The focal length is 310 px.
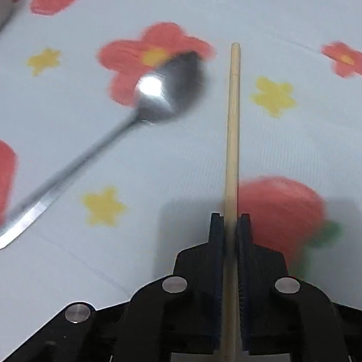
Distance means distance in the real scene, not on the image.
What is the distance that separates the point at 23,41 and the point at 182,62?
0.135 m

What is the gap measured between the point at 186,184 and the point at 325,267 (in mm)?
73

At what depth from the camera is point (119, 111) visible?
16.1 centimetres

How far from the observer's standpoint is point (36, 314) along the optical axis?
0.121 meters

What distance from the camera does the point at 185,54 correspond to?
0.148m

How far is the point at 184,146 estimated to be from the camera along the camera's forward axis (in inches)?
5.94

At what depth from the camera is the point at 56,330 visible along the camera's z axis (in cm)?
6.8

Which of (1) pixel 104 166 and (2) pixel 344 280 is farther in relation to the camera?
(1) pixel 104 166

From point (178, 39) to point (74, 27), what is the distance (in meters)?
0.080

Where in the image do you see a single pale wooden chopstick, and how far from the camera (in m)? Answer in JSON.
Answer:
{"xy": [232, 120], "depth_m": 0.155}

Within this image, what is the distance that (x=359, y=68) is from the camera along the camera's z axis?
168 millimetres

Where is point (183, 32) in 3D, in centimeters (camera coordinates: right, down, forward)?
(-0.1, -9.4, 18.4)

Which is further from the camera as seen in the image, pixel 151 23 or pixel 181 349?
pixel 151 23

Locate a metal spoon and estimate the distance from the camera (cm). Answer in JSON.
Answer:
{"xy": [110, 135], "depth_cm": 15.5}

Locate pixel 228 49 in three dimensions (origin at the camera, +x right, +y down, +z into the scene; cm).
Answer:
(2.8, -8.1, 17.7)

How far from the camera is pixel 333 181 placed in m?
0.139

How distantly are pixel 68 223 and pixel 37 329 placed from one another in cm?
5.3

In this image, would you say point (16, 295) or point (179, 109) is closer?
point (16, 295)

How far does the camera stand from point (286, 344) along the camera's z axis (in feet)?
0.225
